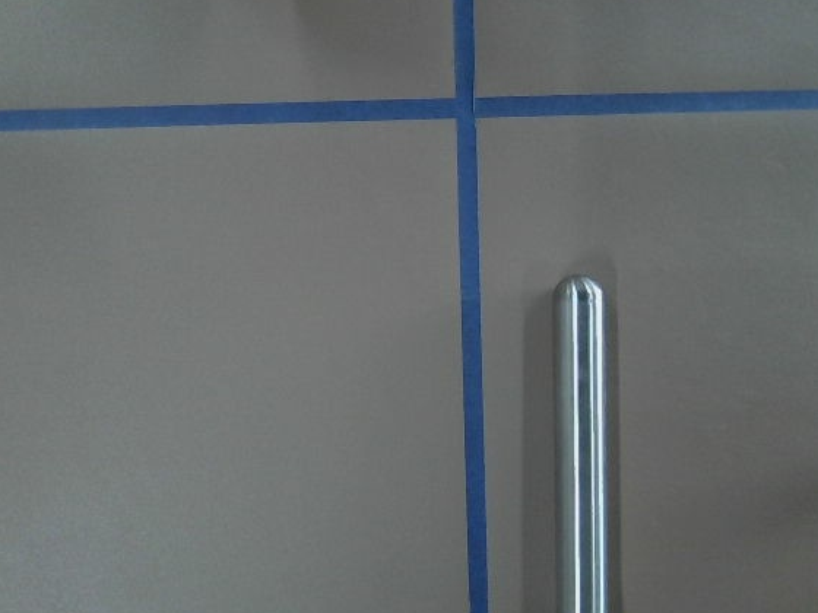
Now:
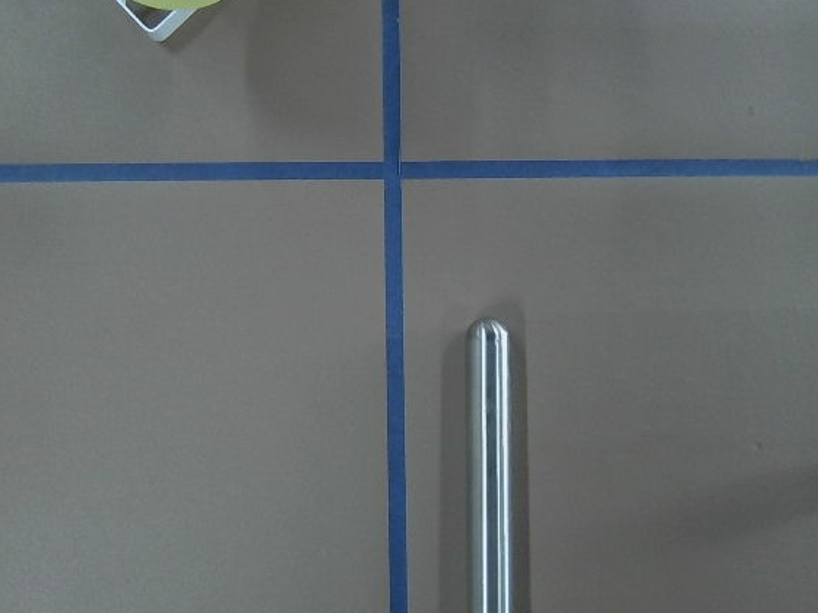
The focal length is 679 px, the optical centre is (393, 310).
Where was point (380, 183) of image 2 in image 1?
[452, 123]
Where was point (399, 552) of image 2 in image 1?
[479, 535]
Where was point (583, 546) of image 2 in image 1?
[680, 524]
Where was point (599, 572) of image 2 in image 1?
[698, 552]
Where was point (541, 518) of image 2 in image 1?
[634, 495]
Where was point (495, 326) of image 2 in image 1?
[588, 283]
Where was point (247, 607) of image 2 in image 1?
[314, 599]
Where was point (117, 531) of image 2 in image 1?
[168, 520]
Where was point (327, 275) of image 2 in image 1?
[394, 230]
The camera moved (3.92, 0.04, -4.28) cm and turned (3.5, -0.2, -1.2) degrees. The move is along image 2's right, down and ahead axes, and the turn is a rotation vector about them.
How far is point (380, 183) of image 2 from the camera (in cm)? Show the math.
Same point in image 1: (452, 123)
Lens distortion: small
Corrected for the turn = (452, 123) rotated by (-3.5, 0.2, 1.2) degrees = (457, 168)
Parallax in x = 457 - 380 = 77 px
Pixels from centre = 457 - 393 = 64 px
Depth = (focal length × move right - pixels from centre × move ahead) / parallax = (679 × 3.92 - 64 × (-4.28)) / 77 = (2661.68 - (-273.92)) / 77 = 2935.6 / 77 = 38.1 cm
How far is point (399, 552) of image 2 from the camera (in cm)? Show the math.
Same point in image 1: (479, 535)
Lens distortion: small
Corrected for the turn = (479, 535) rotated by (-3.5, 0.2, 1.2) degrees = (478, 584)
Parallax in x = 478 - 399 = 79 px
Pixels from centre = 478 - 393 = 85 px
Depth = (focal length × move right - pixels from centre × move ahead) / parallax = (679 × 3.92 - 85 × (-4.28)) / 79 = (2661.68 - (-363.8)) / 79 = 3025.48 / 79 = 38.3 cm
